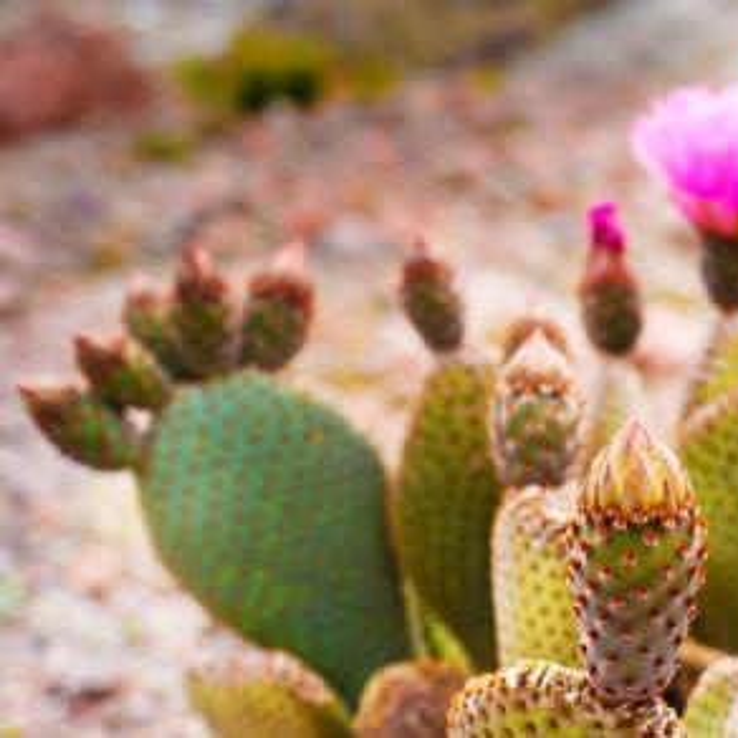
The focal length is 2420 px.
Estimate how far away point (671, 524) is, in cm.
56.0
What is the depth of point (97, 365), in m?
0.744
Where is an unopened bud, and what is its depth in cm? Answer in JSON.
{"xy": [276, 312], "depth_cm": 77.9}
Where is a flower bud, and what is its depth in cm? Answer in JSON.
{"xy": [610, 286], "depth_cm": 78.9}
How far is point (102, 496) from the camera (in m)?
1.166
